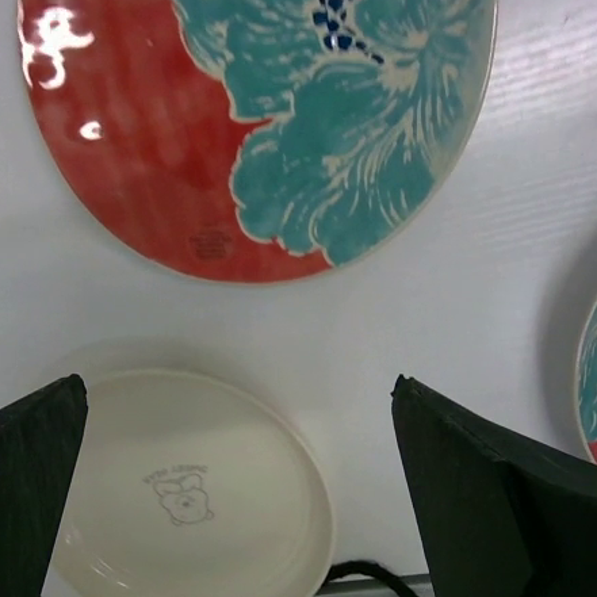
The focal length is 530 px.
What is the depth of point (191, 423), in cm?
32.4
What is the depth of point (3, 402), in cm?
34.3
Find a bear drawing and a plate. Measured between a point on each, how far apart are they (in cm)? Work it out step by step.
Bear drawing: pixel (182, 496), depth ≈ 34.2 cm
Plate: pixel (251, 140), depth ≈ 26.5 cm
Difference in the image plane ≈ 20.8 cm
Depth difference = 34.2 - 26.5 = 7.7 cm
Distance = √(difference in the image plane² + depth difference²) = √(20.8² + 7.7²) = 22.2 cm
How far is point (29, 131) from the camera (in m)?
0.285
